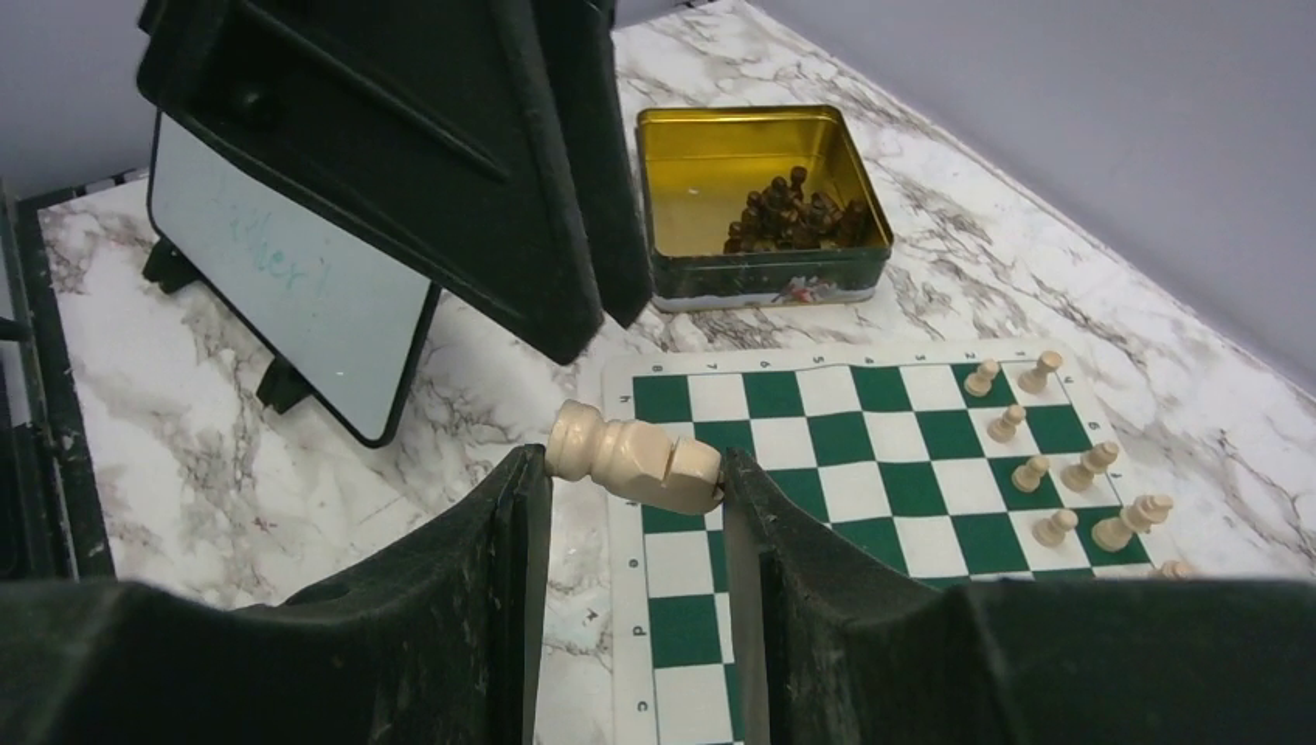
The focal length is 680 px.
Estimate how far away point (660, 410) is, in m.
0.441
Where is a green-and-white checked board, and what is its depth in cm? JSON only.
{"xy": [857, 419], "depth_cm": 44.0}
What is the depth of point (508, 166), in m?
0.123
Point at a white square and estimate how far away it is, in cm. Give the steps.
Pixel: (674, 550)
Edges: (676, 533), (681, 595)
Apparent span = sqrt((681 - 676)^2 + (595 - 533)^2) = 62 px
Real span ≈ 3.5 cm
Distance = focal length * real span / apparent span = 680 * 3.5 / 62 = 38.4 cm
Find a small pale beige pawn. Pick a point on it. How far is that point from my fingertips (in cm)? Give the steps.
Where the fingertips would meet: at (638, 462), depth ≈ 14.9 cm
Small pale beige pawn: at (660, 472), depth ≈ 13.9 cm
Forward = object depth - fingertip depth = 13.9 - 14.9 = -1.0 cm
Right of the fingertips ≈ 0.5 cm
Down from the fingertips ≈ 0.1 cm
Total distance = sqrt(forward^2 + right^2 + down^2) = sqrt((-1.0)^2 + 0.5^2 + 0.1^2) = 1.1 cm
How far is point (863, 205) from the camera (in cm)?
50.7
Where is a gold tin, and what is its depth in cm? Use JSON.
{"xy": [714, 151], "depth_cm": 57.2}
